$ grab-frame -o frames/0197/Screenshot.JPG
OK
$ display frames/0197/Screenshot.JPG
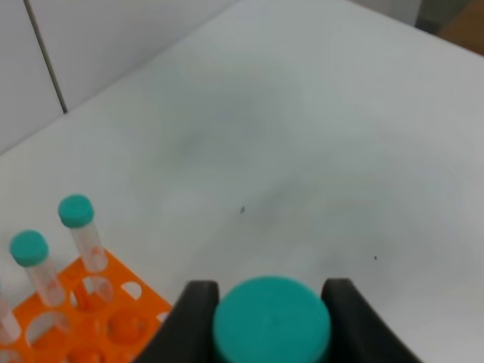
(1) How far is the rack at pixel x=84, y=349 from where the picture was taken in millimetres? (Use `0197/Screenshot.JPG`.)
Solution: 394 millimeters
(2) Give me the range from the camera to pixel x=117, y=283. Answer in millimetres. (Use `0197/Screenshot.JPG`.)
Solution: 432 millimeters
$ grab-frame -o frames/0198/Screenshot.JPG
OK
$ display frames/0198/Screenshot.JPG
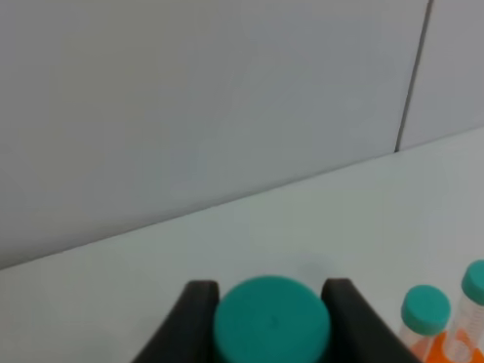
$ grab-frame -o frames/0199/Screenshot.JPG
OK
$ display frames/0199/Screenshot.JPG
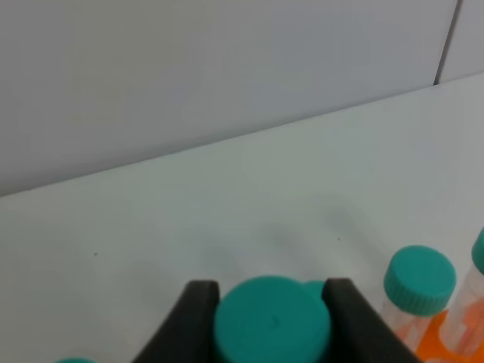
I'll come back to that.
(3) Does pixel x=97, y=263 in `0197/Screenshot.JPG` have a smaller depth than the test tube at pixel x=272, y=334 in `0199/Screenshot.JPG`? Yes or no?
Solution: no
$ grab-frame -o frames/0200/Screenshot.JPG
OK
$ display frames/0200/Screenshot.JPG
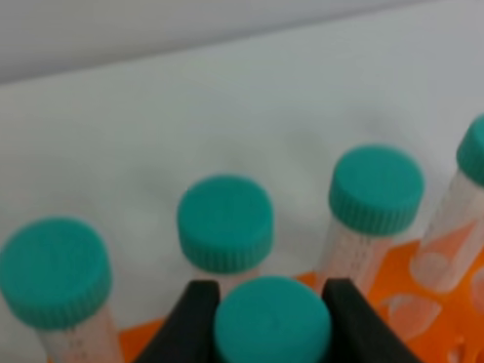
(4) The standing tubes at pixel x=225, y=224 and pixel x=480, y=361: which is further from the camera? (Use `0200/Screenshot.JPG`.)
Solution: pixel x=480, y=361
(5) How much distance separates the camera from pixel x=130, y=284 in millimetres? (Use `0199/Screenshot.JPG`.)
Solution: 330 millimeters
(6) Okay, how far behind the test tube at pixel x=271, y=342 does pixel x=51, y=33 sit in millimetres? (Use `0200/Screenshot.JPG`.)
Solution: 231 millimeters
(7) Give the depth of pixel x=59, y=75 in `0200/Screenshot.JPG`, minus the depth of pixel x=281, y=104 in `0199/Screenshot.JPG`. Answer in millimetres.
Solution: -85 millimeters
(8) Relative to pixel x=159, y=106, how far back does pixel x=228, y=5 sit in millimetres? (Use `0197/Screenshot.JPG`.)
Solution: 128 millimeters
